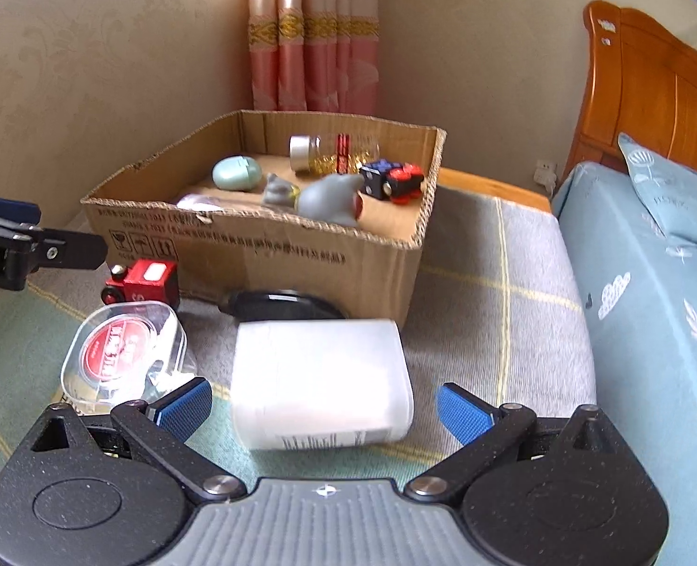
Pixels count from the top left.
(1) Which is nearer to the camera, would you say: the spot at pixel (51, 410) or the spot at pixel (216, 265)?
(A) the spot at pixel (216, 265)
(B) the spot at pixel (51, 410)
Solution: (B) the spot at pixel (51, 410)
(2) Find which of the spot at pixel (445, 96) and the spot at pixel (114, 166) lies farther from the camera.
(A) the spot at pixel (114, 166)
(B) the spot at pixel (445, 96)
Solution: (B) the spot at pixel (445, 96)
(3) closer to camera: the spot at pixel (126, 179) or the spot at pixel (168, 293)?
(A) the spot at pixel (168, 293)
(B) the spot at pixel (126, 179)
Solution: (A) the spot at pixel (168, 293)
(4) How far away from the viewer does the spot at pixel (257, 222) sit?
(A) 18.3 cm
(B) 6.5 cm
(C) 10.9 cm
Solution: (A) 18.3 cm
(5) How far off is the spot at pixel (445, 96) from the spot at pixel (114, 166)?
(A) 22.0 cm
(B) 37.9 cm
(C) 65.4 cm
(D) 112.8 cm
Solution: (D) 112.8 cm
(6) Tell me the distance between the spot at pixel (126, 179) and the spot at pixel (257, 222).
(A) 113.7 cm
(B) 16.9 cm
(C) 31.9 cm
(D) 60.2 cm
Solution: (B) 16.9 cm
